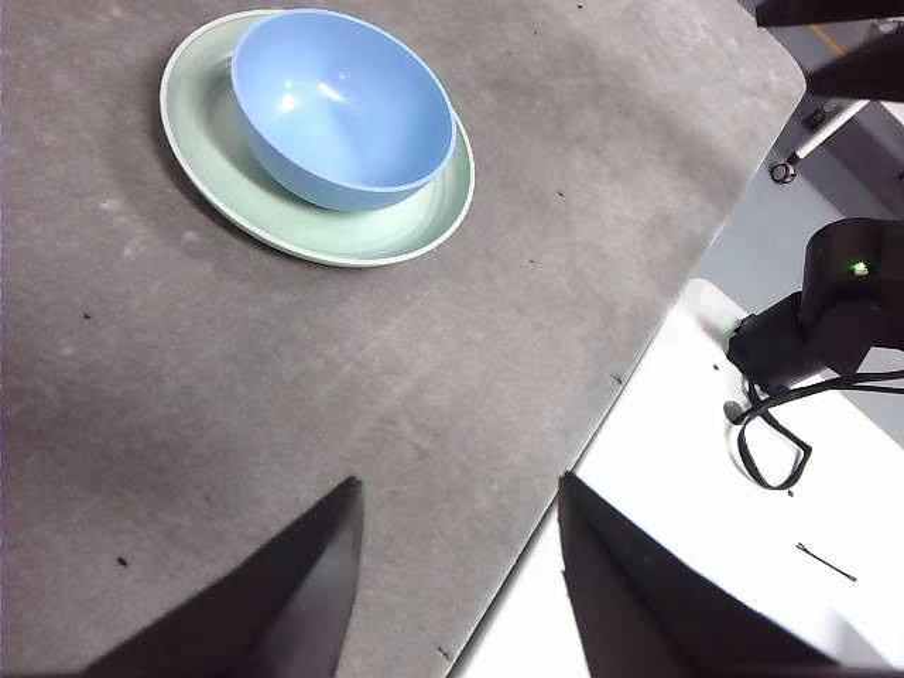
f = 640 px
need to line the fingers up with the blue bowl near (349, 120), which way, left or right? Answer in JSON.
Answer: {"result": "left"}
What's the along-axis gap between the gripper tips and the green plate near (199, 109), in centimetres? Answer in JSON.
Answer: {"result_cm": 31.2}
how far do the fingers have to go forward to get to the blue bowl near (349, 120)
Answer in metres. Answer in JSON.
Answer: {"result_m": 0.363}
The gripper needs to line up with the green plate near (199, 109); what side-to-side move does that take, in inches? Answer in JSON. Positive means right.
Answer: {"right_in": -6.3}
